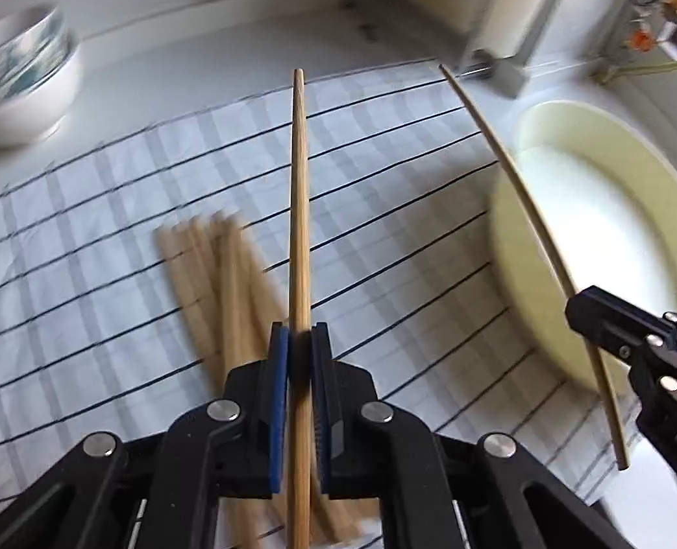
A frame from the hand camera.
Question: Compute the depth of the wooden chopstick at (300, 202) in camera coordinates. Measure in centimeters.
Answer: 14.3

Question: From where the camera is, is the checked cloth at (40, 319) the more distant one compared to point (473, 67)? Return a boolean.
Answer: False

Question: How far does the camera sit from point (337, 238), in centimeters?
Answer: 30.0

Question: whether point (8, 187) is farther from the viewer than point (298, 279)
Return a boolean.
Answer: True

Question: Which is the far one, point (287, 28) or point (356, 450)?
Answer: point (287, 28)

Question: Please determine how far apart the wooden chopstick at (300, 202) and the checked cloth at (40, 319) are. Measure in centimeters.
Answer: 22.1

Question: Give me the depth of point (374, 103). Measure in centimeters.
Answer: 35.9

